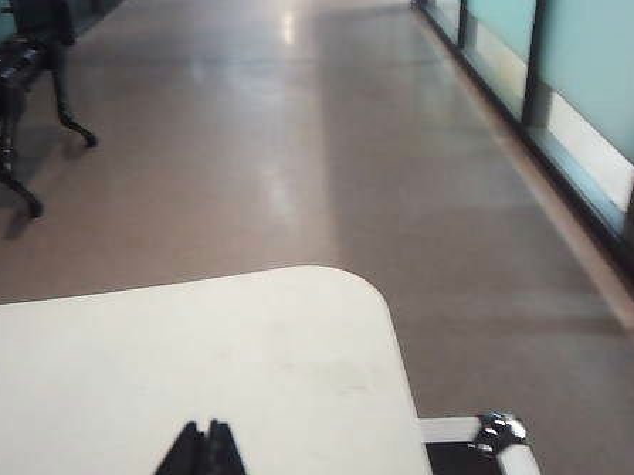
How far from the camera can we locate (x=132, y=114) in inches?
113.82

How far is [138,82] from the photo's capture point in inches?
128.70

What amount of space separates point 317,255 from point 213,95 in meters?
1.508

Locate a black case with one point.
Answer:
(490, 460)

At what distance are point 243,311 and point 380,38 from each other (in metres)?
3.472

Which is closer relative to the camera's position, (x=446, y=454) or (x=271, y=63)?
(x=446, y=454)

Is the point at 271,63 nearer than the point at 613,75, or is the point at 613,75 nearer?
the point at 613,75

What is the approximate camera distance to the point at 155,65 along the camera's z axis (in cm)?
351.9

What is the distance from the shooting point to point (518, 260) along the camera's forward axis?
69.02 inches

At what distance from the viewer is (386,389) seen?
0.328 metres

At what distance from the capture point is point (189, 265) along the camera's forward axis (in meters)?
1.817

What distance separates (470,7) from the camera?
271.9 cm

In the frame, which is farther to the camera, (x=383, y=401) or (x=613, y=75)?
(x=613, y=75)

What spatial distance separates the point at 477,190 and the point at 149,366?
1.863 m

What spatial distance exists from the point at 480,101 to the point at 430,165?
65.6 centimetres

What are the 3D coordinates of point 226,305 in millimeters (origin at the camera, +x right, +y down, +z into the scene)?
(-55, 41, 392)

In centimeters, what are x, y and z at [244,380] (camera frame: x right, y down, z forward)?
(-3.8, 7.4, 33.7)

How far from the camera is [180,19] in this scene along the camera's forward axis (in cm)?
427.1
